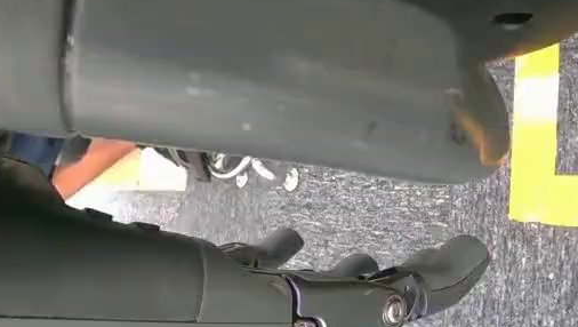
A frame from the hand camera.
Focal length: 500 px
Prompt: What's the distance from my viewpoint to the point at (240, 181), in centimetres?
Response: Roughly 114.1 cm from the viewpoint.

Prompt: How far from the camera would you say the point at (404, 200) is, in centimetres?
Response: Roughly 78.7 cm from the viewpoint.

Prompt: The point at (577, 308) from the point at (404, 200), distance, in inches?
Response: approx 11.9 in

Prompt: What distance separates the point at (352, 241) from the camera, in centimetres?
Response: 86.9 cm from the camera.

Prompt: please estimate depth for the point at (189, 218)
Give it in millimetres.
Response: I'd estimate 1293 mm.

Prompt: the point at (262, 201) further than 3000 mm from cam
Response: No.

